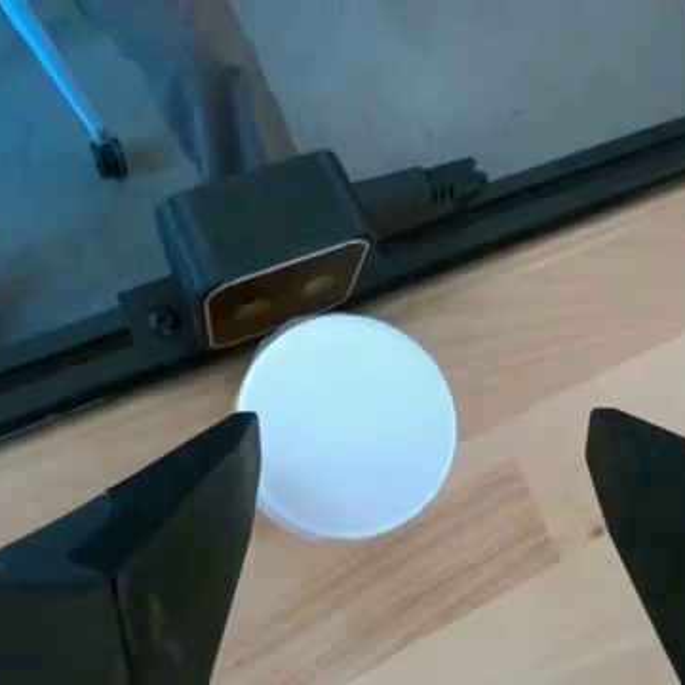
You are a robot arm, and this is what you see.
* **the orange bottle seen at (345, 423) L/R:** left
